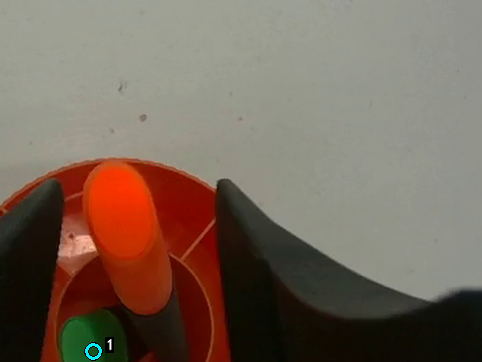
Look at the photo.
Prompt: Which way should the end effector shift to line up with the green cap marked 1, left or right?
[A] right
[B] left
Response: [B] left

